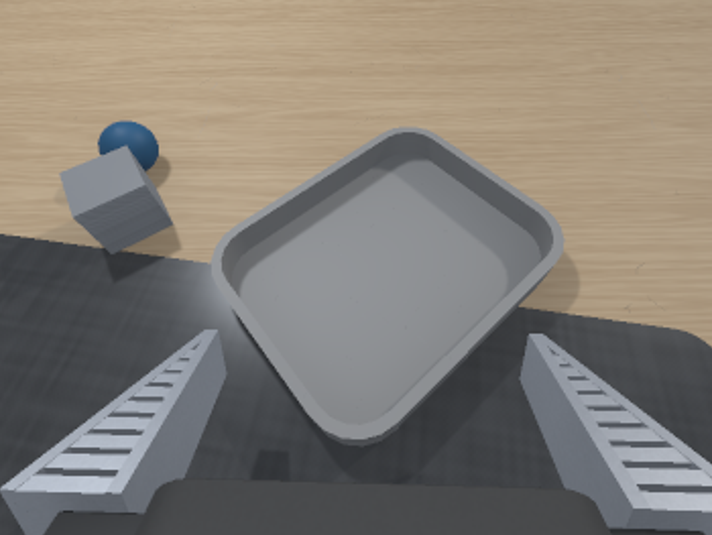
Which is further off, the cube at [114, 200] or the ball at [133, 139]? The ball, by depth.
The tray at [383, 277] — depth in inches? Approximately 6.4 inches.
Can you tell how far pixel [151, 51] is from the camera in inches? Estimated at 10.1 inches.
Determine whether pixel [334, 401] or pixel [267, 287] is closer to the camera. Pixel [334, 401] is the nearer one.
